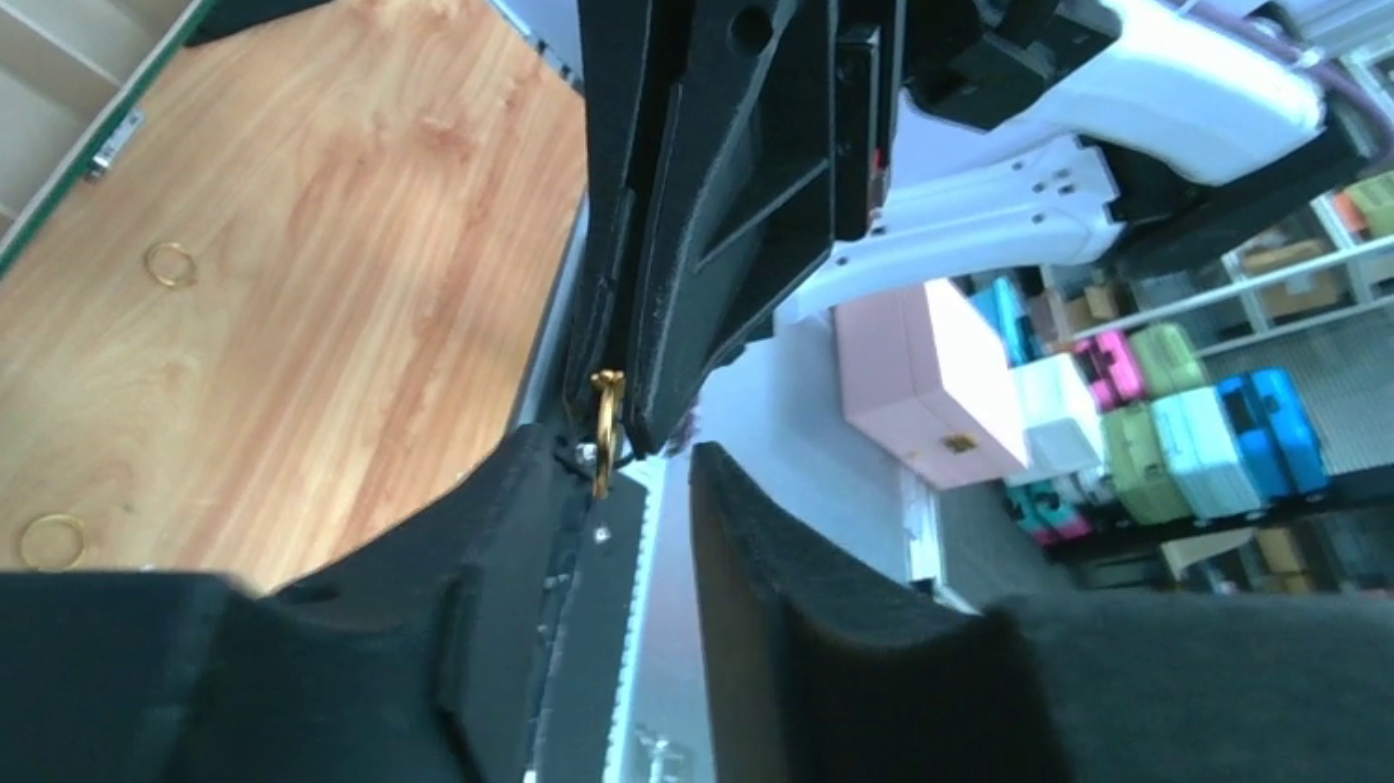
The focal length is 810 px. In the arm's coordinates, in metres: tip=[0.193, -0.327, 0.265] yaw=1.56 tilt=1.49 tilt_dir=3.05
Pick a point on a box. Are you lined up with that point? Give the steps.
Box: pixel (12, 0)
Going straight down, the gripper lands at: (150, 652)
Gap right in the picture ≈ -0.144 m
Gap up in the picture ≈ 0.245 m
Picture right, in the arm's axes = (cos(yaw), sin(yaw)) = (cos(1.56), sin(1.56)) = (0.011, 1.000)
Picture up, in the arm's axes = (-sin(yaw), cos(yaw)) = (-1.000, 0.011)
Move = gap right × picture right + gap up × picture up = -0.144 × (0.011, 1.000) + 0.245 × (-1.000, 0.011) = (-0.247, -0.141) m
Goal = tip + move = (0.193, -0.327) + (-0.247, -0.141) = (-0.054, -0.468) m
Distance to move = √((-0.247)² + (-0.141)²) = 0.284 m
Lined up (within 0.02 m)? 0.284 ≥ 0.02, so no
